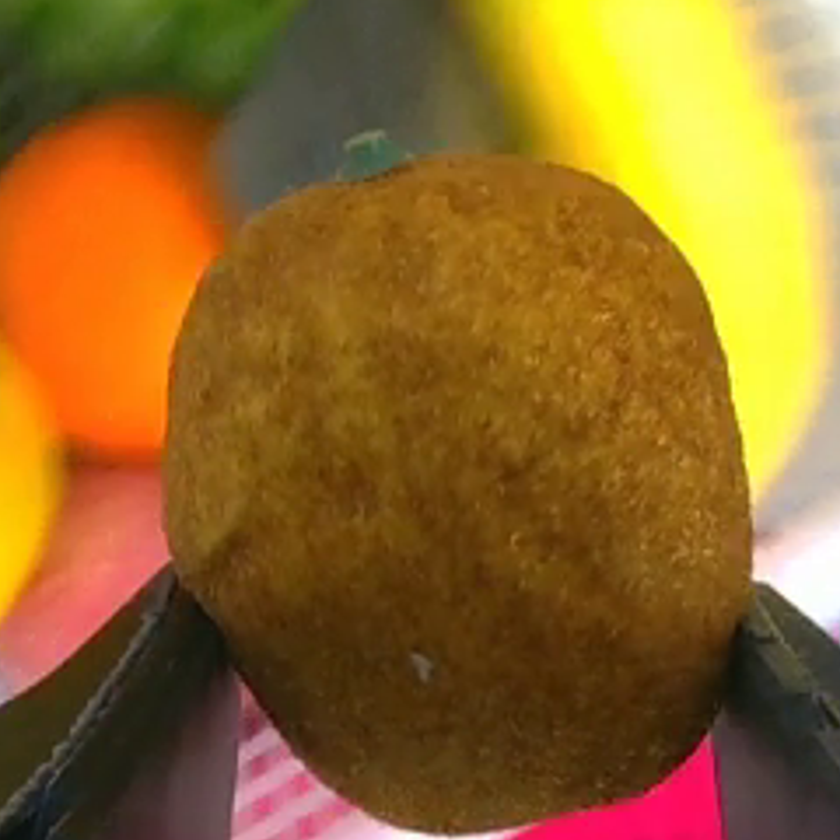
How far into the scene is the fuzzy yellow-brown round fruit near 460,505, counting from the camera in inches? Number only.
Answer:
4.6
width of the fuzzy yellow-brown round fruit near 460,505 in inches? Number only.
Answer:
2.1
